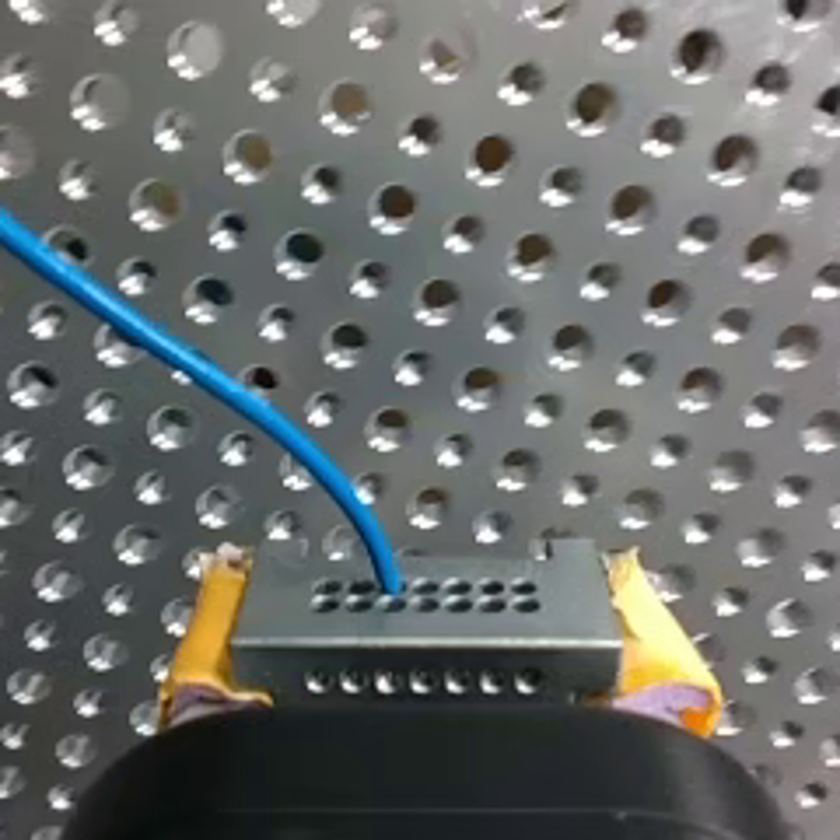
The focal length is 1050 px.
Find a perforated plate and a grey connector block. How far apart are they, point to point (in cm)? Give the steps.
Perforated plate: at (663, 271), depth ≈ 20.5 cm
Grey connector block: at (498, 628), depth ≈ 11.1 cm
Offset across the image ≈ 6.7 cm
Depth offset = 20.5 - 11.1 = 9.4 cm
Distance = √(offset across the image² + depth offset²) = √(6.7² + 9.4²) = 11.5 cm
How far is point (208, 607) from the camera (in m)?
0.12
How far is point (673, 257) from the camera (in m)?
0.20
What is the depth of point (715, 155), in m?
0.20
